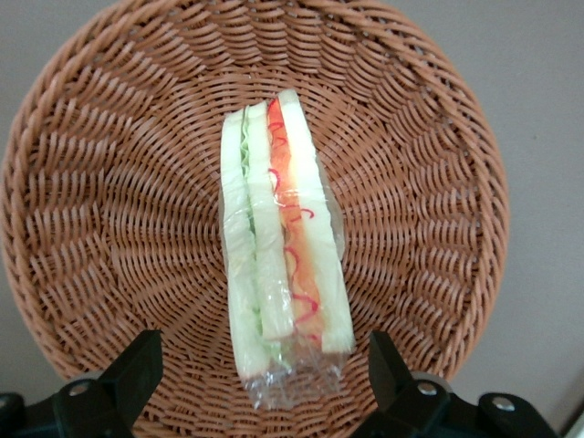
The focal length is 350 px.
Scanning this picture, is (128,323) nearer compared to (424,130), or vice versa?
(424,130)

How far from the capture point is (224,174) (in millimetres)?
174

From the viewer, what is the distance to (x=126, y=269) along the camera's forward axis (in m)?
0.25

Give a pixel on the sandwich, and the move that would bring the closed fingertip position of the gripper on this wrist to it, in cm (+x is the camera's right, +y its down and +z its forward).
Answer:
[278,237], offset (0.6, -4.7, -1.6)

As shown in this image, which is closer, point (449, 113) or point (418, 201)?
point (449, 113)

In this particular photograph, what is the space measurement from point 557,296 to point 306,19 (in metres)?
0.27

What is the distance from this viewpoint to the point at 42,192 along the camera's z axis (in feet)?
0.69

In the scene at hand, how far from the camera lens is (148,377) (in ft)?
0.44

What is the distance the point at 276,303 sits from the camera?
138 millimetres

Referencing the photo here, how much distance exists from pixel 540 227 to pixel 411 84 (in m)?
0.15

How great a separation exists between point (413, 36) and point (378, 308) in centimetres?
17.2

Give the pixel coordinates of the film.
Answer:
(292, 388)

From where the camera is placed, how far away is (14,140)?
194mm

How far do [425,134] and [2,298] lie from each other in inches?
12.71

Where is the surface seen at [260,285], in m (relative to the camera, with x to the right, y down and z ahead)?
(-0.014, 0.024, 0.141)

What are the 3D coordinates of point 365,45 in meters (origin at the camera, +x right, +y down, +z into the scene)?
(0.039, -0.098, 0.192)

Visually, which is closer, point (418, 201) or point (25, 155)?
point (25, 155)

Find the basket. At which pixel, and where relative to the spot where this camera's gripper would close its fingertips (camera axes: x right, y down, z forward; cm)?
[100,182], offset (-11.9, -8.0, 7.6)

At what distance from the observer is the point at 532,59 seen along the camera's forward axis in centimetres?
23.7

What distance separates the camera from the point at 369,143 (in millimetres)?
233
